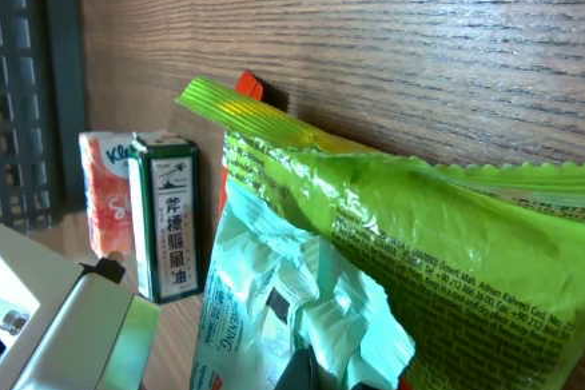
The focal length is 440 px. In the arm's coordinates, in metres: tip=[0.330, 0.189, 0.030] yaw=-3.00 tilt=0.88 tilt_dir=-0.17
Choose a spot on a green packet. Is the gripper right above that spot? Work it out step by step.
Green packet: at (508, 250)
Going straight down, the gripper lands at: (454, 314)
Gap right in the picture ≈ 0.024 m
Gap up in the picture ≈ 0.028 m
Picture right, in the arm's axes = (cos(yaw), sin(yaw)) = (cos(-3.00), sin(-3.00)) = (-0.990, -0.141)
Picture up, in the arm's axes = (-sin(yaw), cos(yaw)) = (0.141, -0.990)
Move = gap right × picture right + gap up × picture up = 0.024 × (-0.990, -0.141) + 0.028 × (0.141, -0.990) = (-0.020, -0.031) m
New position = tip + move = (0.330, 0.189) + (-0.020, -0.031) = (0.310, 0.158) m
Length of the move = √((-0.020)² + (-0.031)²) = 0.037 m
Lined up (within 0.02 m)? 0.037 ≥ 0.02, so no
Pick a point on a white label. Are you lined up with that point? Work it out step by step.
White label: at (170, 170)
Going straight down, the gripper lands at: (454, 314)
Gap right in the picture ≈ -0.178 m
Gap up in the picture ≈ 0.028 m
Picture right, in the arm's axes = (cos(yaw), sin(yaw)) = (cos(-3.00), sin(-3.00)) = (-0.990, -0.141)
Picture up, in the arm's axes = (-sin(yaw), cos(yaw)) = (0.141, -0.990)
Move = gap right × picture right + gap up × picture up = -0.178 × (-0.990, -0.141) + 0.028 × (0.141, -0.990) = (0.180, -0.003) m
New position = tip + move = (0.330, 0.189) + (0.180, -0.003) = (0.510, 0.186) m
Length of the move = √(0.180² + (-0.003)²) = 0.180 m
Lined up (within 0.02 m)? 0.180 ≥ 0.02, so no
